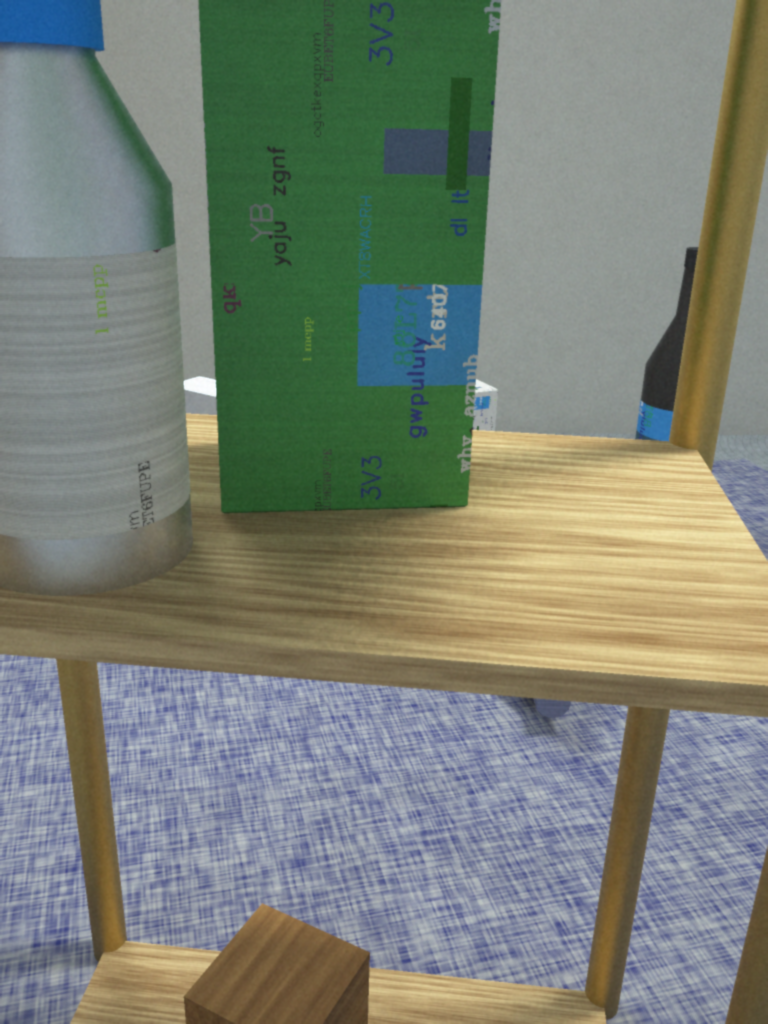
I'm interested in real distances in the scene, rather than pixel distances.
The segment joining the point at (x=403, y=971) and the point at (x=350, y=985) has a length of 0.082 m.
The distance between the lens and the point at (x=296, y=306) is 0.253 m.
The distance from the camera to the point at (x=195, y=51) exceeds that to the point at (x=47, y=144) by 3.303 m.
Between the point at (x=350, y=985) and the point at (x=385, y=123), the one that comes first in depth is the point at (x=385, y=123).
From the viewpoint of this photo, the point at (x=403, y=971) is 0.470 m away.
